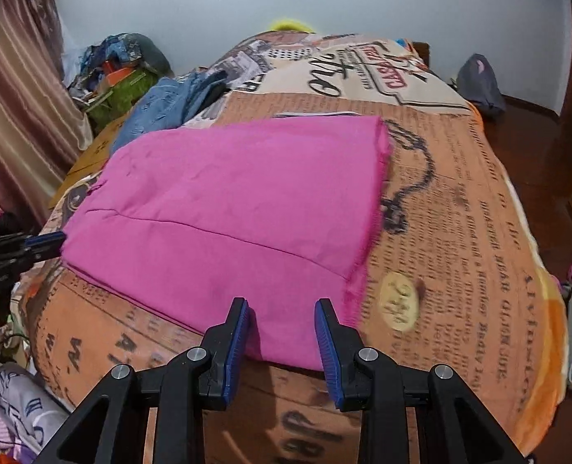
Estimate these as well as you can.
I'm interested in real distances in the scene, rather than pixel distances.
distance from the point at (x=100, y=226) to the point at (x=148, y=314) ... 10.4 cm
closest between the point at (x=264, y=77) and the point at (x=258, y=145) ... the point at (x=258, y=145)
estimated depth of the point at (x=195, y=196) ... 17.9 cm
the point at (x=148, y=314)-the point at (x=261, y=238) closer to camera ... the point at (x=148, y=314)
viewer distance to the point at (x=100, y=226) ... 16.9 cm
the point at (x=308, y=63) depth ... 41.5 cm
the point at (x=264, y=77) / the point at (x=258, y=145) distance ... 27.4 cm
